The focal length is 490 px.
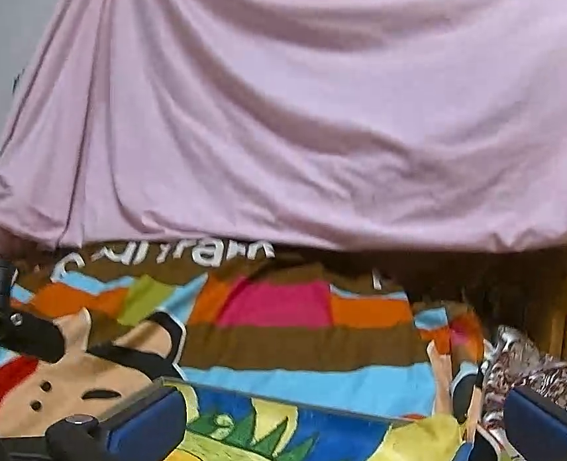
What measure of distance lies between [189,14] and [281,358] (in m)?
0.732

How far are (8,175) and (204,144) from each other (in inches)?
17.05

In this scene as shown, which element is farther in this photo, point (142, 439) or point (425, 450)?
point (425, 450)

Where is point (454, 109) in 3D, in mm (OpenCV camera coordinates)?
(240, -178, 669)

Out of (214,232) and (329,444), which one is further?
(214,232)

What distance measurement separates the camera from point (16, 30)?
123.0cm

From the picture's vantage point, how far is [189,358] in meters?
0.595

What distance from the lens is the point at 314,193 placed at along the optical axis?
75.2cm

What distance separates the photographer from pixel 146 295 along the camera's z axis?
2.186 ft

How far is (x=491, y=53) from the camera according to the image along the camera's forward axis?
26.02 inches

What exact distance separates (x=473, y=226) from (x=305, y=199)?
254 mm

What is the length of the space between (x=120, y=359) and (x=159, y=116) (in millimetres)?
535

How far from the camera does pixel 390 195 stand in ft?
2.308

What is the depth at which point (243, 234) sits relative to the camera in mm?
768

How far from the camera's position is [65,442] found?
3.03 inches

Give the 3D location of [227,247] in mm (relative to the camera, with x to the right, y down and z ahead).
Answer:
(-85, 25, 750)

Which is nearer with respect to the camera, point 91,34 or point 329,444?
point 329,444

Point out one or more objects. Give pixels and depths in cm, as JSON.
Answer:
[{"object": "pink sheet", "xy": [373, 93], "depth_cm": 73.9}]
